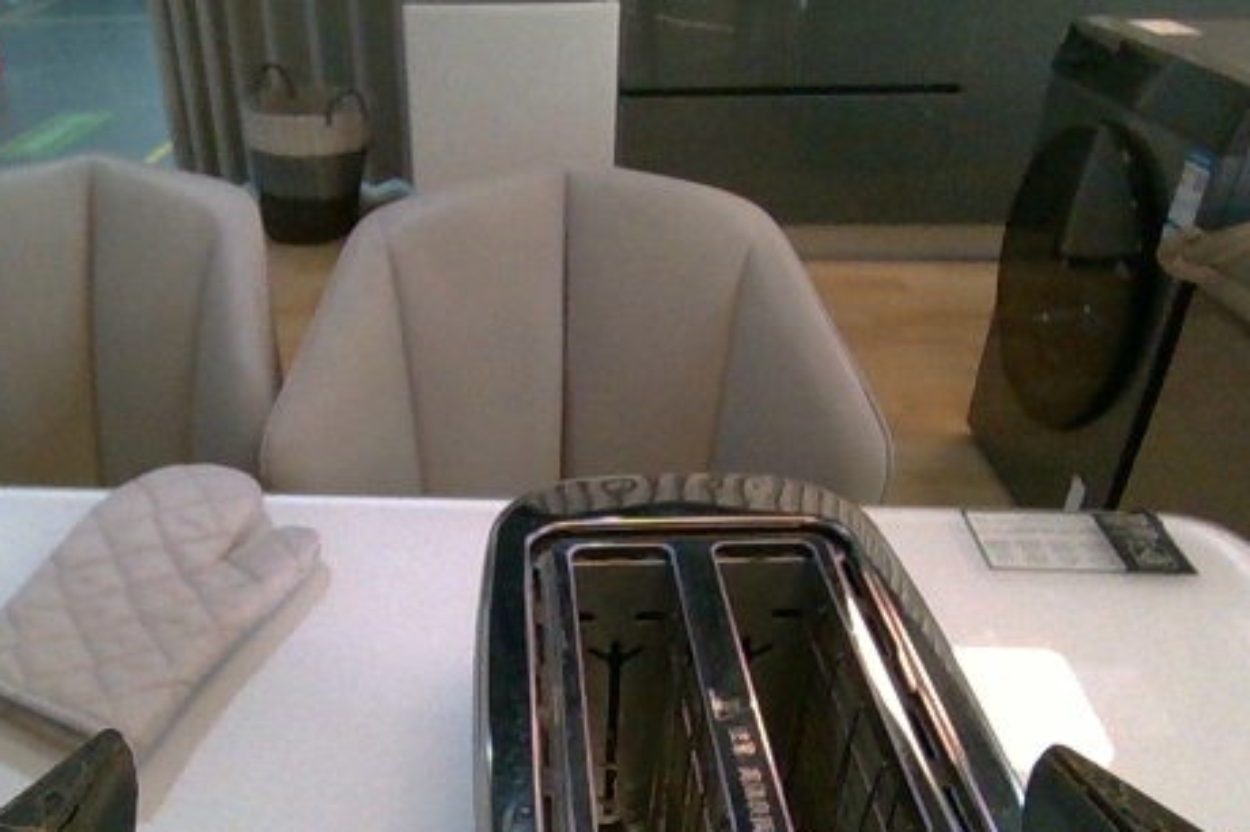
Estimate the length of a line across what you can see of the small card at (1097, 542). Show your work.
Actual size ≈ 13.5 cm
Opposite edges: (976, 542), (1172, 542)
Size in the image = 1172 − 976 = 196 px
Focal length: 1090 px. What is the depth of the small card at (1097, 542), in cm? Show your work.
Distance from the camera = focal length × actual size ÷ size in the image = 1090 × 13.5 ÷ 196 = 75.1 cm
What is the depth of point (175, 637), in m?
0.617
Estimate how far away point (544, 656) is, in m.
0.356
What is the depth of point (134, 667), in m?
0.591
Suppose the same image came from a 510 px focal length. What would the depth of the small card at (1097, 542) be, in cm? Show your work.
Distance from the camera = focal length × actual size ÷ size in the image = 510 × 13.5 ÷ 196 = 35.1 cm
